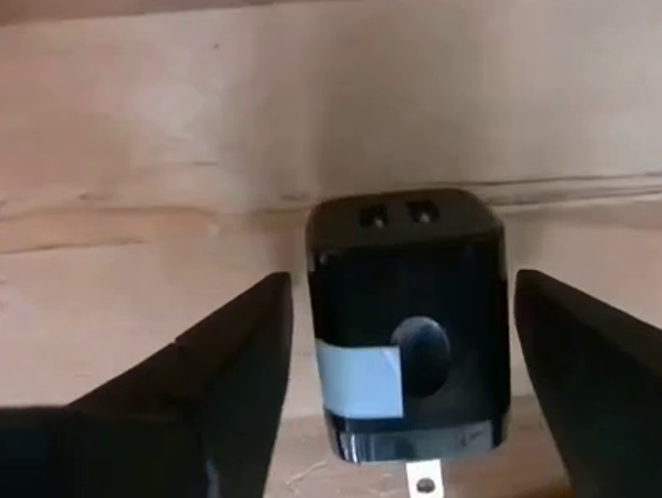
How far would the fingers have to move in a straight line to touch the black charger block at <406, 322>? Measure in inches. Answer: 0.9in from the fingertips.
